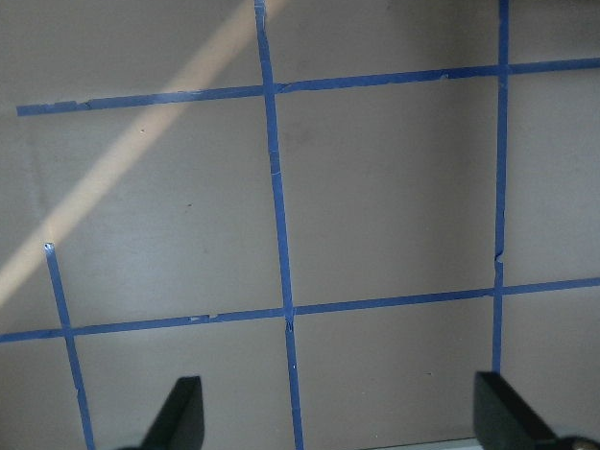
Between the spot at (380, 65) and the spot at (570, 300), the lens is nearest to the spot at (380, 65).
